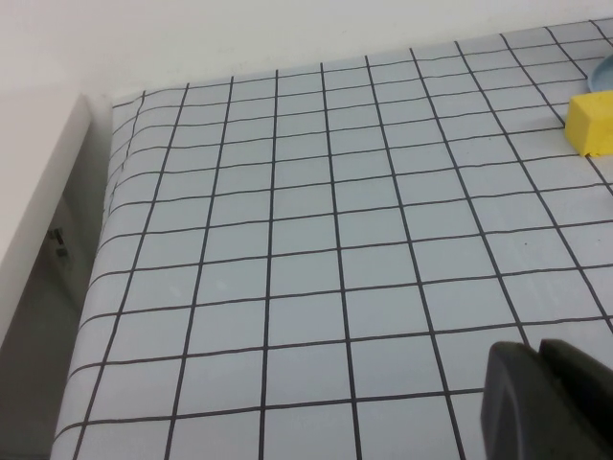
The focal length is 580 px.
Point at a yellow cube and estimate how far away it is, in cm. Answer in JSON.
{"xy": [588, 131], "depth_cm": 42.9}
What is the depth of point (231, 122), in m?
0.56
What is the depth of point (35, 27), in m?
0.59
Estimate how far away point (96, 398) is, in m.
0.32
